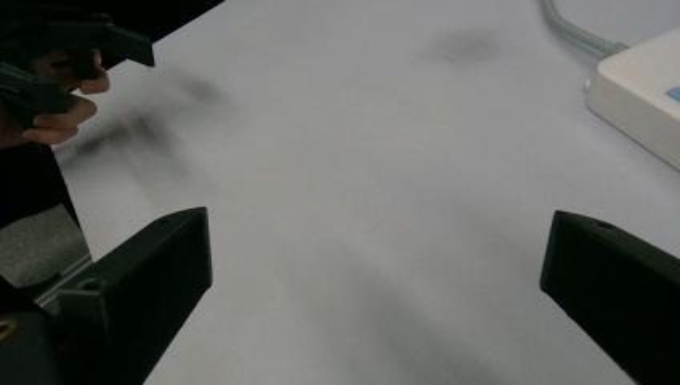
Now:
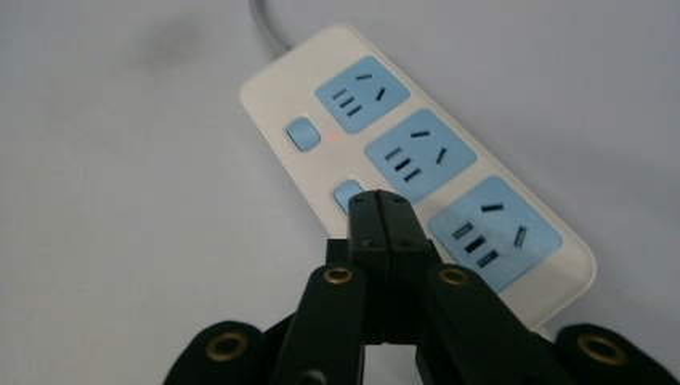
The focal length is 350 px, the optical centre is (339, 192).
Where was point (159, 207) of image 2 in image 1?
[493, 158]
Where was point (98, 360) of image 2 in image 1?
[459, 267]
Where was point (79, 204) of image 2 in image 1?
[404, 150]
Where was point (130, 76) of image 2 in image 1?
[431, 66]
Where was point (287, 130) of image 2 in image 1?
[672, 94]
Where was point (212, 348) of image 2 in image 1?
on the gripper
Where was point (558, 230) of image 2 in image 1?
out of view
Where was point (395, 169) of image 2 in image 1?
out of view
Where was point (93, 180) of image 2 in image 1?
[414, 134]
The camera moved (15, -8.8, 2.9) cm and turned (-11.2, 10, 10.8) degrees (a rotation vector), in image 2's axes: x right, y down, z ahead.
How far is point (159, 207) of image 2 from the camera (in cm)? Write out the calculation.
Same point in image 1: (493, 158)
Lens distortion: small
Corrected for the turn = (493, 158) rotated by (11.2, -10, -10.8) degrees = (415, 68)
Disparity in x = 415 - 159 = 256 px
Pixels from centre = 415 - 339 = 76 px
Depth = (focal length · move right - pixels from centre · move ahead) / disparity = (350 · 15 - 76 · 2.9) / 256 = (5250 - 220.4) / 256 = 5029.6 / 256 = 19.6 cm
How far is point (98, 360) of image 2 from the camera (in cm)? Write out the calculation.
Same point in image 1: (459, 267)
Lens distortion: small
Corrected for the turn = (459, 267) rotated by (11.2, -10, -10.8) degrees = (398, 179)
Disparity in x = 398 - 98 = 300 px
Pixels from centre = 398 - 339 = 59 px
Depth = (focal length · move right - pixels from centre · move ahead) / disparity = (350 · 15 - 59 · 2.9) / 300 = (5250 - 171.1) / 300 = 5078.9 / 300 = 16.9 cm
